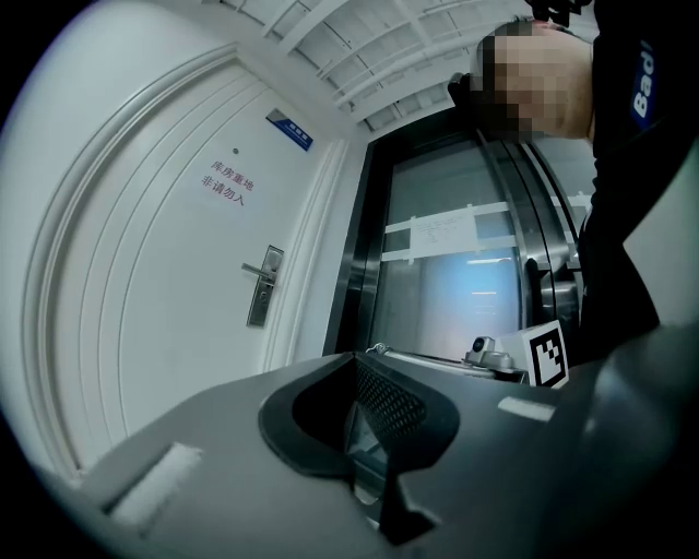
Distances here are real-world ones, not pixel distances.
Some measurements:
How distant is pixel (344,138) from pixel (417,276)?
1122 mm.
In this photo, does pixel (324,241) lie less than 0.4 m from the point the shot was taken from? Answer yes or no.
No.
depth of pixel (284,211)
697 mm.
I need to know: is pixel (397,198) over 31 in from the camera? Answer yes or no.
Yes.
